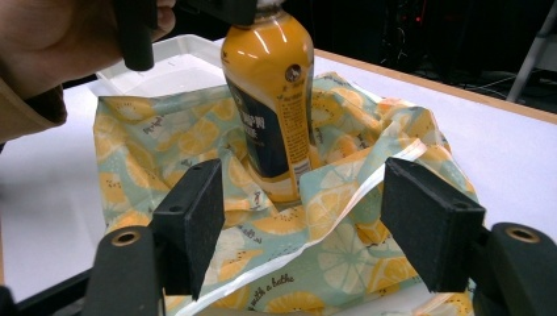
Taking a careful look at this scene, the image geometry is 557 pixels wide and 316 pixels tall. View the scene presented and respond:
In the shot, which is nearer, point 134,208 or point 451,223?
point 451,223

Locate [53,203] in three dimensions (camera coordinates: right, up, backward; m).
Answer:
(-0.235, -0.048, -0.295)

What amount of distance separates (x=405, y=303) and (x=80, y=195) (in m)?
0.319

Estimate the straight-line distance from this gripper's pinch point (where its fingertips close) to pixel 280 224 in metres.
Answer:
0.081

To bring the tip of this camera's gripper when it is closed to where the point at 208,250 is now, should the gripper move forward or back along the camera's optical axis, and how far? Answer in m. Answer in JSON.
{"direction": "back", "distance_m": 0.029}

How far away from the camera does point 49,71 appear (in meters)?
0.232

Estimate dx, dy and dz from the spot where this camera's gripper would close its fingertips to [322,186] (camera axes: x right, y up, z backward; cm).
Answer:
(1.8, -1.0, -5.8)

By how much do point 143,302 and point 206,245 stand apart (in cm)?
3.3

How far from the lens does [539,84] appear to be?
5.314 ft

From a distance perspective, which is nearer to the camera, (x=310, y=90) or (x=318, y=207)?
(x=318, y=207)

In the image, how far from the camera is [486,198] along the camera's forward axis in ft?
0.829

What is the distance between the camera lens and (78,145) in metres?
0.376

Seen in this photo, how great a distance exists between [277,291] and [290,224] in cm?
4.1

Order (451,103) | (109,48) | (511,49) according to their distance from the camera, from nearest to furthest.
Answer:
(109,48)
(451,103)
(511,49)

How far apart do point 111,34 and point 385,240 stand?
0.275m

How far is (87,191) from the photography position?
304mm

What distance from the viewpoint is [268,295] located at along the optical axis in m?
0.175

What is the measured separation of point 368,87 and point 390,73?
3.00 inches

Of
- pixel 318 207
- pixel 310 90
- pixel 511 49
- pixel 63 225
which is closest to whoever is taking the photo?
pixel 318 207

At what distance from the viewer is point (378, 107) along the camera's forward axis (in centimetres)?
25.8

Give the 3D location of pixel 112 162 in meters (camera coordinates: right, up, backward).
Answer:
(-0.127, -0.004, -0.218)

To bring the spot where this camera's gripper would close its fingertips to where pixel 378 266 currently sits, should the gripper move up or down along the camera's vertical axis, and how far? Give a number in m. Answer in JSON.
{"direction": "down", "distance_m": 0.059}

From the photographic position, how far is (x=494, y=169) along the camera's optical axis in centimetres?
27.8

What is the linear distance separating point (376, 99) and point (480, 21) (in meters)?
1.829

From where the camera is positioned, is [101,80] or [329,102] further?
[101,80]

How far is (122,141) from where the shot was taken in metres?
0.231

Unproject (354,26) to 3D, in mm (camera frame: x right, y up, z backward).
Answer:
(487, 837, -1823)
